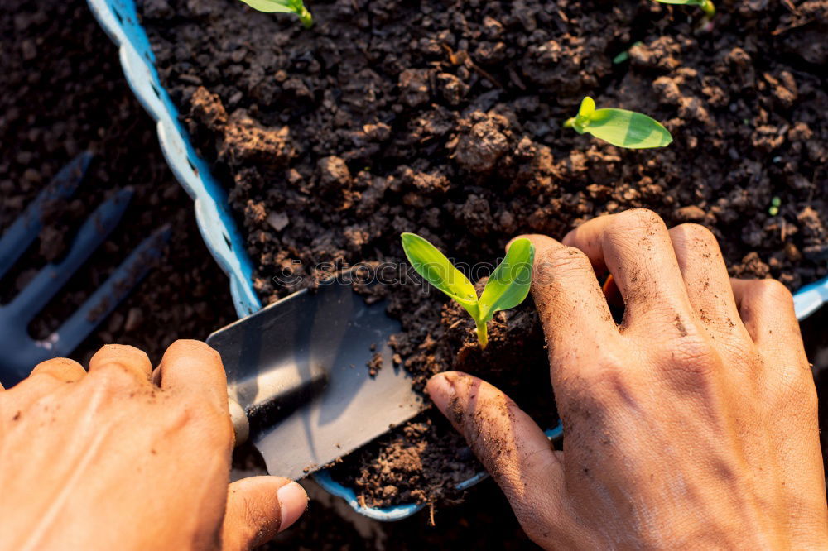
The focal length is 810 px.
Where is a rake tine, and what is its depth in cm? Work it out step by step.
Position in the image: (71, 259)
Edge pixels: (16, 318), (131, 191)
Size in pixels = √((131 - 16)² + (318 - 191)²) = 171 px
True size ≈ 9.0 cm
Distance from the camera = focal length · true size / size in pixels = 810 · 9.0 / 171 = 42.6 cm
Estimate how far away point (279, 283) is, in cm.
35.1
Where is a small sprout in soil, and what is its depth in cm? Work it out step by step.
Position in the image: (463, 289)
Edge pixels: (408, 260), (527, 293)
Size in pixels = √((527 - 408)² + (293 - 260)²) = 123 px
True size ≈ 4.7 cm
Distance from the camera = focal length · true size / size in pixels = 810 · 4.7 / 123 = 31.0 cm
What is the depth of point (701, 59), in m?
0.363
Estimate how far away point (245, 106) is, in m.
0.360
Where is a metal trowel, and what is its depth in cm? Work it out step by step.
Position in the image: (313, 378)
Edge pixels: (230, 398), (391, 358)
Size in pixels = √((391 - 230)² + (398 - 358)²) = 166 px
True size ≈ 7.1 cm
Distance from the camera = focal length · true size / size in pixels = 810 · 7.1 / 166 = 34.6 cm
